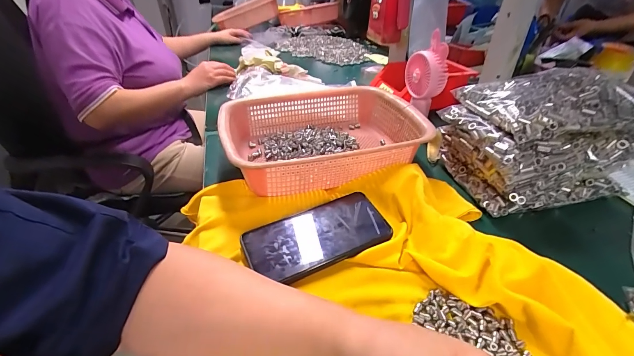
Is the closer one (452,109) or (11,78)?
(452,109)

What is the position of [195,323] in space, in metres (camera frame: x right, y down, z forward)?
(-0.083, 0.100, 0.210)

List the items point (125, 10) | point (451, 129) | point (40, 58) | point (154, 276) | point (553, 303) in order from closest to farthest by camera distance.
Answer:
1. point (154, 276)
2. point (553, 303)
3. point (451, 129)
4. point (40, 58)
5. point (125, 10)

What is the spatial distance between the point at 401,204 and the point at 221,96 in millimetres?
563

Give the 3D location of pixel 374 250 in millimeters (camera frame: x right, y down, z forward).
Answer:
(63, 79, 336)

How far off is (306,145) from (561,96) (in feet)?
1.08

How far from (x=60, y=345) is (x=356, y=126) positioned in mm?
500

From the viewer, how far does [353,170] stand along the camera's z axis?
0.42 meters

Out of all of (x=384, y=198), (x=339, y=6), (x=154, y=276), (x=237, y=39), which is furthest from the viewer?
(x=339, y=6)

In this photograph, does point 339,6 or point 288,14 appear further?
point 339,6

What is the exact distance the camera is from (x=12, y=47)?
0.80m

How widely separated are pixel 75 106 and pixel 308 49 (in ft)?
2.38

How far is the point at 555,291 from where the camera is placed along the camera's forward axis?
0.29 metres

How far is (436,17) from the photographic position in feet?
2.61

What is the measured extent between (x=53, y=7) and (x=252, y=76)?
0.43 metres

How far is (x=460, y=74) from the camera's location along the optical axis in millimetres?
613

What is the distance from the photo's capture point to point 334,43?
1189mm

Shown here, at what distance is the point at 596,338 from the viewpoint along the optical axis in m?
0.27

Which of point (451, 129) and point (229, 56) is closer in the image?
point (451, 129)

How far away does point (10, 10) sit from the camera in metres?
0.88

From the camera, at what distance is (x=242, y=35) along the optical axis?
1.16 m

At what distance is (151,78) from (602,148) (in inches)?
35.80

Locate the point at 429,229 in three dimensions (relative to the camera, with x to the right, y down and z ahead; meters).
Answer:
(0.126, 0.058, 0.345)
